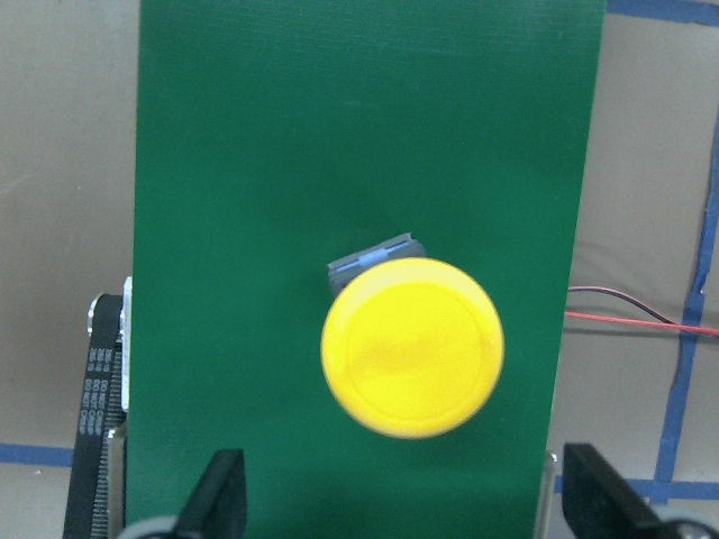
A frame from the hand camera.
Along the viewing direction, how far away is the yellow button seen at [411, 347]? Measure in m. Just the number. 0.139
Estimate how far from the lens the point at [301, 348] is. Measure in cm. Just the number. 18.1
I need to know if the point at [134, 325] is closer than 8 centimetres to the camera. no
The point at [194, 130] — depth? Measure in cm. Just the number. 16.9
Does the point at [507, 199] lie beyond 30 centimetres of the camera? no
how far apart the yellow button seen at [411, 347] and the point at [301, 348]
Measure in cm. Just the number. 5.4
